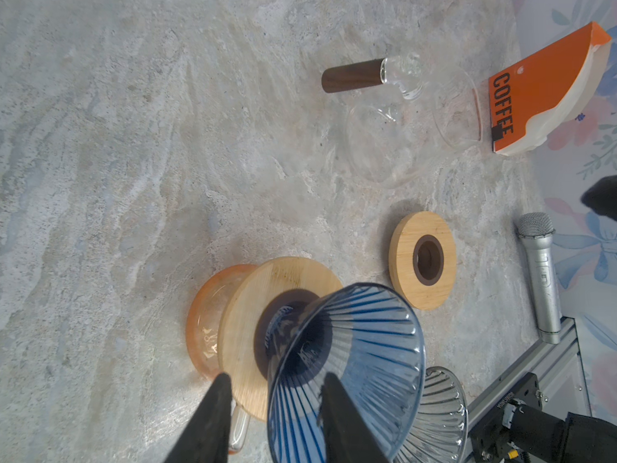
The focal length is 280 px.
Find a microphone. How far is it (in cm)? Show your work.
Location: (541, 276)
Opposite edges: (531, 212), (559, 340)
Apparent size = sqrt((559 - 531)^2 + (340 - 212)^2) = 131 px
Real size ≈ 23.2 cm
Depth = focal length * real size / apparent size = 280 * 23.2 / 131 = 49.6 cm
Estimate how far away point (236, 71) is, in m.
0.28
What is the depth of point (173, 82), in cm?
25.1
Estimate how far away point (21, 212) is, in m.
0.20
